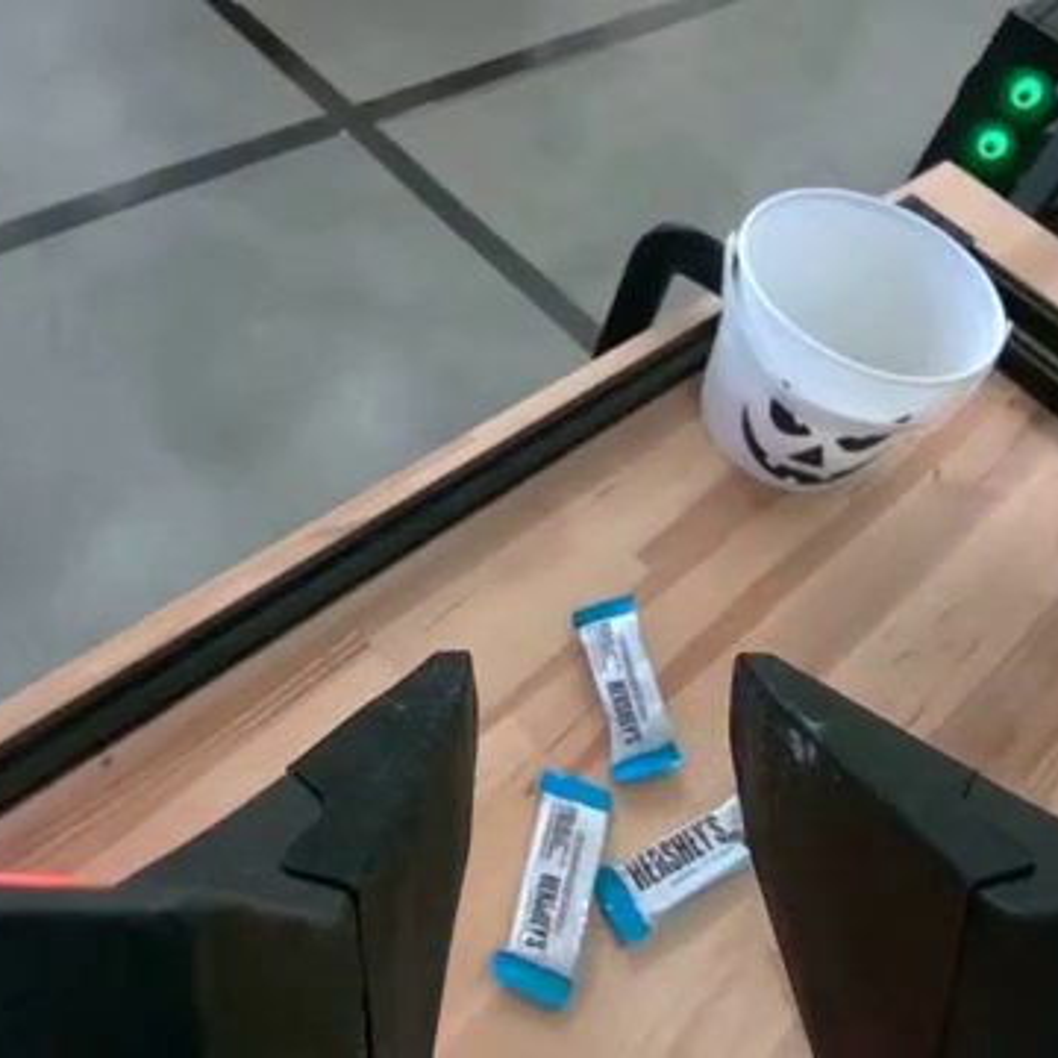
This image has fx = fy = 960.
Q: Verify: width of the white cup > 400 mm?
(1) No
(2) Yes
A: 1
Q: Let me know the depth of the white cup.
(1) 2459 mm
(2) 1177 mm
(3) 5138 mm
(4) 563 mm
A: 4
